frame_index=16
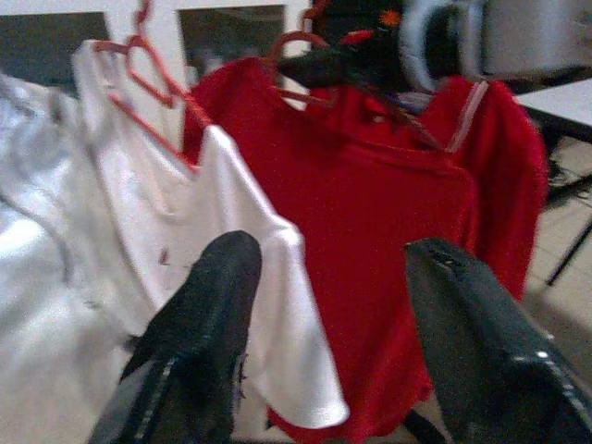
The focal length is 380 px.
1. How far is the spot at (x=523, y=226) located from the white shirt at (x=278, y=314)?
38.6 cm
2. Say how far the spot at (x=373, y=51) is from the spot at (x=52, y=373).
30.2 cm
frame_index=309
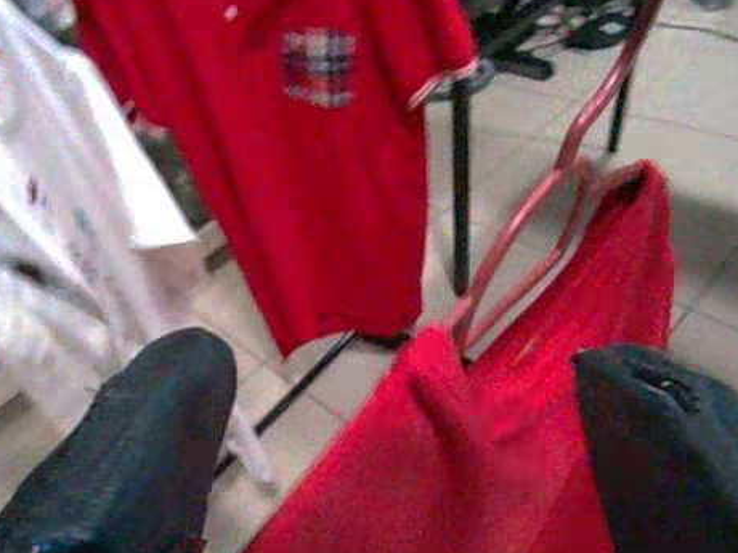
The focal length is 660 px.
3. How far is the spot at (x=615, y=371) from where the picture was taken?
8.9 cm
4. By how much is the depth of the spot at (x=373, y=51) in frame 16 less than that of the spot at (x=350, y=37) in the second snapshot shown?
45.7 cm
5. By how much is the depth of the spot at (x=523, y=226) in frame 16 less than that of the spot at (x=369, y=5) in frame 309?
24.8 cm
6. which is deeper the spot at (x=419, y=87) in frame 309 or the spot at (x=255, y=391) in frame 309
the spot at (x=255, y=391) in frame 309
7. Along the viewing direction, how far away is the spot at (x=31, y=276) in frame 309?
56.1 cm
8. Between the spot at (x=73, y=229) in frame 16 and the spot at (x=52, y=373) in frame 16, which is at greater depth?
the spot at (x=73, y=229) in frame 16
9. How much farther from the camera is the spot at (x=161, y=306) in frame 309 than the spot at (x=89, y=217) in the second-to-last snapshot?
32.1 cm
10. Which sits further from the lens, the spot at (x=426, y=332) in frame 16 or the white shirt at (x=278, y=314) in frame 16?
the white shirt at (x=278, y=314) in frame 16
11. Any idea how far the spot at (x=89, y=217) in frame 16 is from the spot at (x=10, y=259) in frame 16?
10.6 cm
